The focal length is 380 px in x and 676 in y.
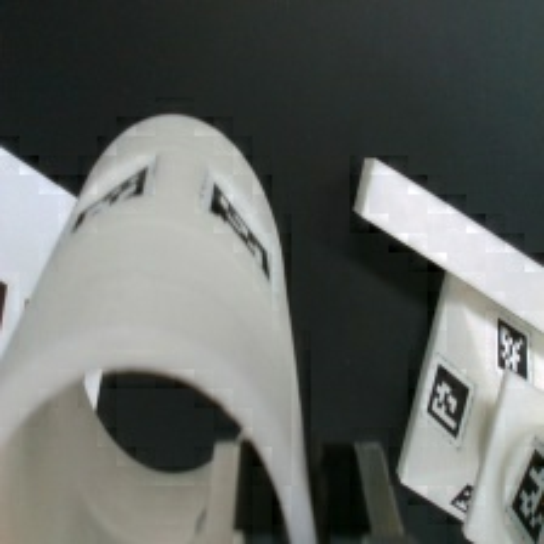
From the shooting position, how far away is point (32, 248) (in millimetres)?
259

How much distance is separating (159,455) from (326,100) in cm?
18.2

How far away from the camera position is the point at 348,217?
256 millimetres

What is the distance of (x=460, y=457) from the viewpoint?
0.244 metres

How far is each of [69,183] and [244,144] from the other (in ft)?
0.392

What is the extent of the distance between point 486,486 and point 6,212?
310 millimetres

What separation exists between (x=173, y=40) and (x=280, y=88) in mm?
71

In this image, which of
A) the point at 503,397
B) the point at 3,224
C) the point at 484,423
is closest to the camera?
the point at 503,397

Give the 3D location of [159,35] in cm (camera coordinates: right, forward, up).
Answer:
(-7.6, 25.0, 8.5)

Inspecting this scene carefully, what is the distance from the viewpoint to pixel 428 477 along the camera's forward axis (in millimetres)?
255

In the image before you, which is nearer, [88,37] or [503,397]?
[503,397]

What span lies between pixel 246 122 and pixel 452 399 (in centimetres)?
16.6

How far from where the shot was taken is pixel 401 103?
248mm

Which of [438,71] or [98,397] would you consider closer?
[438,71]

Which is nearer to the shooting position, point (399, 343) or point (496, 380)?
point (496, 380)

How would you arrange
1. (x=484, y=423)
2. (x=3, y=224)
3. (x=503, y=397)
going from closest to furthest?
(x=503, y=397), (x=484, y=423), (x=3, y=224)

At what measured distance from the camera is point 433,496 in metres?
0.256

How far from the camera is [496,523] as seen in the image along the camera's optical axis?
0.205m

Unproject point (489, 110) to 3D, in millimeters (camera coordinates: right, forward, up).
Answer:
(137, 247, 57)

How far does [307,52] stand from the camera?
0.248 meters

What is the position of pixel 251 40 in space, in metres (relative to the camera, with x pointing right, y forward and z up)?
(-0.016, 0.248, 0.083)

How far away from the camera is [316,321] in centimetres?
26.3

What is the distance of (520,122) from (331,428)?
16.7 cm
